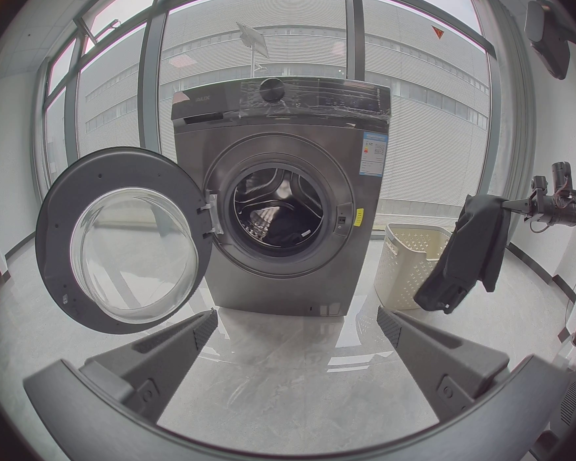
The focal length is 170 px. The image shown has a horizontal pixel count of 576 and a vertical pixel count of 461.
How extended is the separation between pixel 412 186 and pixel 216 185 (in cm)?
139.3

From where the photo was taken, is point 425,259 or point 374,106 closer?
point 374,106

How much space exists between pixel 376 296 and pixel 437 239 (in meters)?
0.450

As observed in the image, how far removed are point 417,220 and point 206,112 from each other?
1650 mm

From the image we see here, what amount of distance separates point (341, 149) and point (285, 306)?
1.968 feet

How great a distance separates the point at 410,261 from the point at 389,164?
0.846 meters

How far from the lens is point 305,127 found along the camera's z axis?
0.365 m

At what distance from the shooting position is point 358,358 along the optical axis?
0.512 metres

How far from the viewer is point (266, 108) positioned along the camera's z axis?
0.345m

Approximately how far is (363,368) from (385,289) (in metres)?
0.367

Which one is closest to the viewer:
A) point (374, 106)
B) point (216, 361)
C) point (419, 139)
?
point (374, 106)

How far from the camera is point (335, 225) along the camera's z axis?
48.6cm

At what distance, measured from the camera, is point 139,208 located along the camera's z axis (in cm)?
28.5

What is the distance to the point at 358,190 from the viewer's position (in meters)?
0.427

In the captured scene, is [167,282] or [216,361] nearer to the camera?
[167,282]

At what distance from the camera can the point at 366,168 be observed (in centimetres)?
39.8

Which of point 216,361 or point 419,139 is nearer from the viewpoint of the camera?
point 216,361

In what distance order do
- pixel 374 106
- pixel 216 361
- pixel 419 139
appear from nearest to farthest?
pixel 374 106 < pixel 216 361 < pixel 419 139

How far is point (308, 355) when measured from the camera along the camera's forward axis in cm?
54.0

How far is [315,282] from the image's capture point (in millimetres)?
585

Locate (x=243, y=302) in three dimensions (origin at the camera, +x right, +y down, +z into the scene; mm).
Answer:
(-187, 303, 677)

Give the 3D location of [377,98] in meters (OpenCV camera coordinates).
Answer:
(0.212, -0.315, 0.311)

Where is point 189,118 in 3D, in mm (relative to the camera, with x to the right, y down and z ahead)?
(-264, -294, 364)
